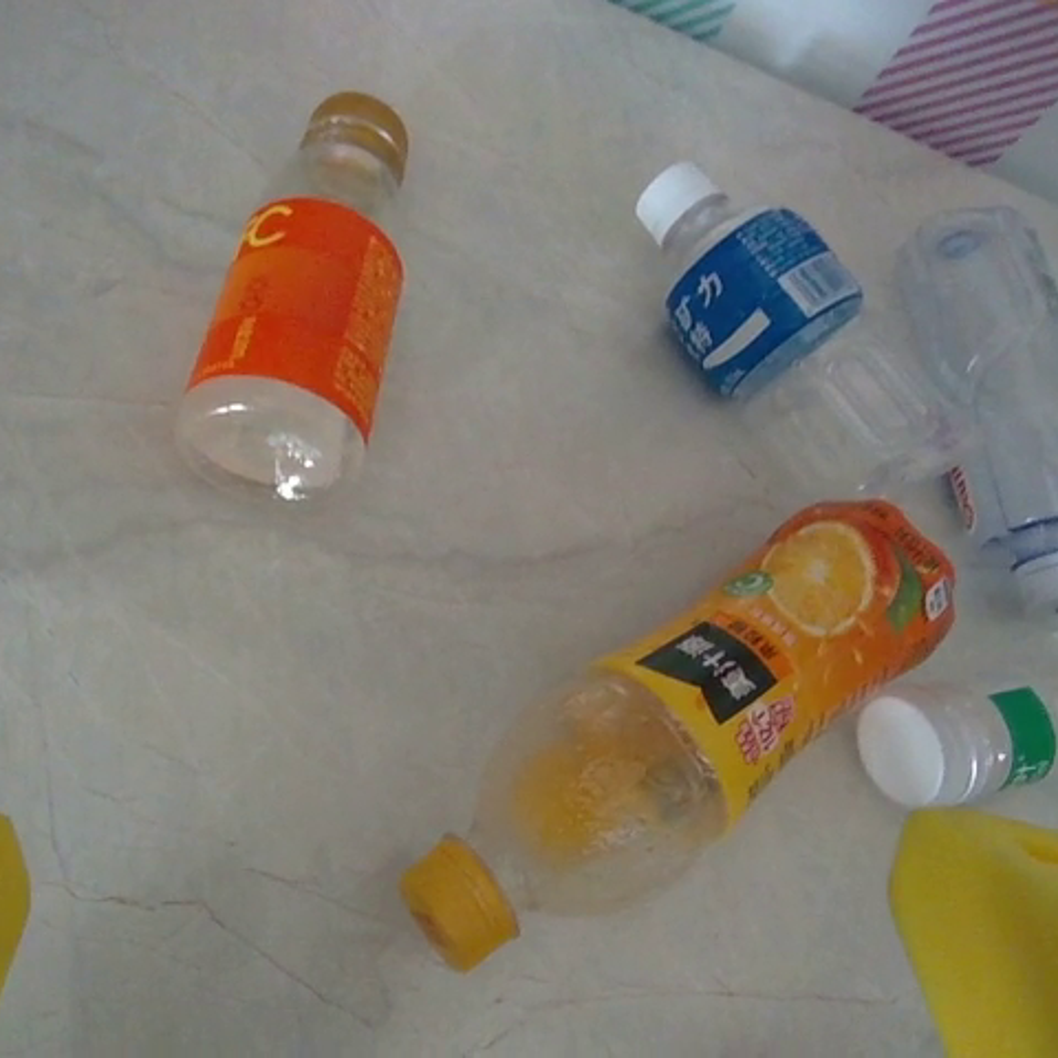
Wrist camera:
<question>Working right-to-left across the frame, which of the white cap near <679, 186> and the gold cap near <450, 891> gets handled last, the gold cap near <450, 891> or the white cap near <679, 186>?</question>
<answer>the gold cap</answer>
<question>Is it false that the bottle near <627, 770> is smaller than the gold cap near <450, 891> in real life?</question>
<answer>yes</answer>
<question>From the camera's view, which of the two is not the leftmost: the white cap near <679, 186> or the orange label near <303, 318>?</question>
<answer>the white cap</answer>
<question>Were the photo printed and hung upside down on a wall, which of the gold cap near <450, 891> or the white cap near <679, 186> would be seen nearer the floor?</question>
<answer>the white cap</answer>
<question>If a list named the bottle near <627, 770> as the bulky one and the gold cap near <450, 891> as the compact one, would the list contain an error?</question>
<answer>no</answer>
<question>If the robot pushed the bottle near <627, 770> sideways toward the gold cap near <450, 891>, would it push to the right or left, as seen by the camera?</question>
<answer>left</answer>
